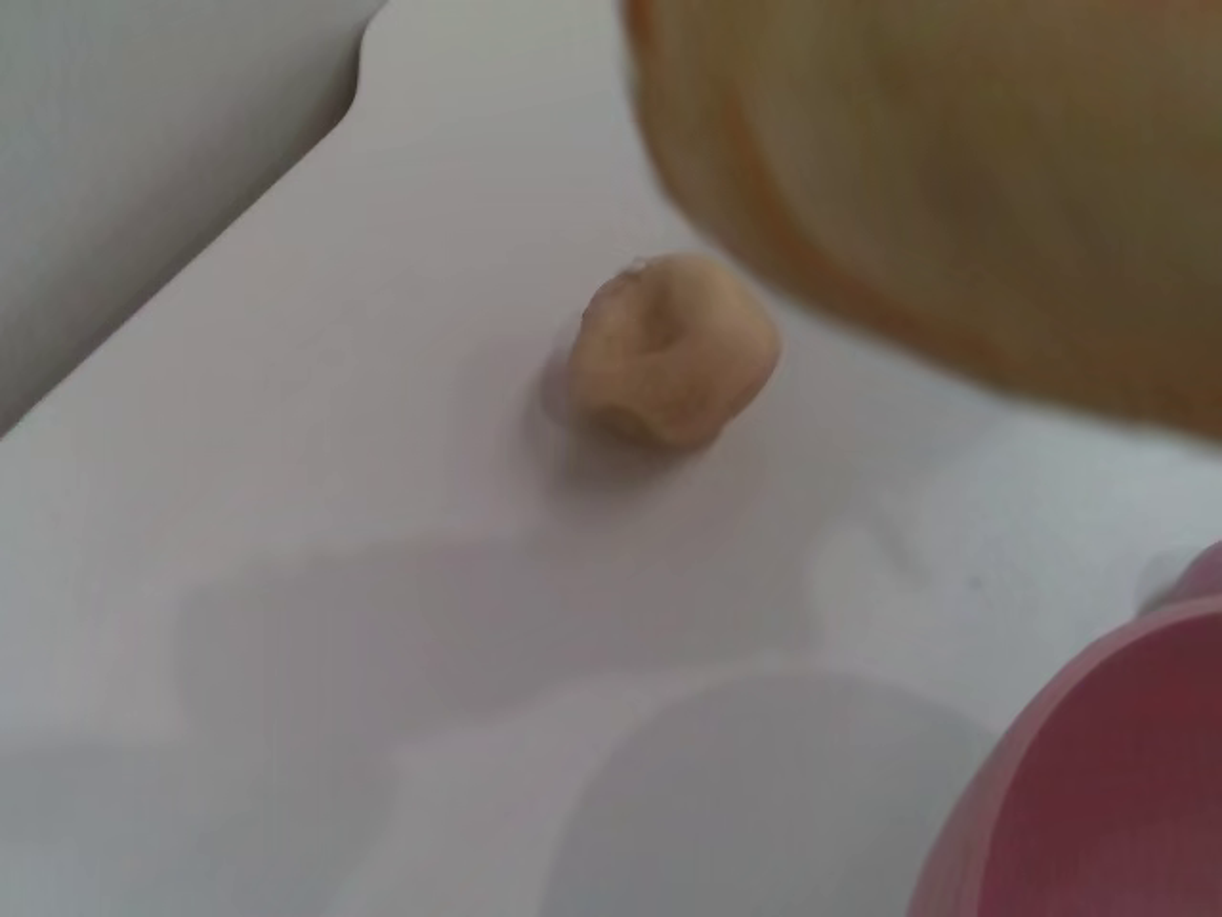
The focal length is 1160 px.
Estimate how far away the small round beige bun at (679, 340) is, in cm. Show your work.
Actual size ≈ 5.7 cm
Edges: (630, 439), (717, 265)
Size in the image = √((717 - 630)² + (439 - 265)²) = 195 px
Distance from the camera = focal length · actual size / size in the image = 1160 · 5.7 / 195 = 33.9 cm
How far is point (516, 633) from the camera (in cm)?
32.0
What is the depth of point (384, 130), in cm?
41.7
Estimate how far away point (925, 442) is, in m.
0.367
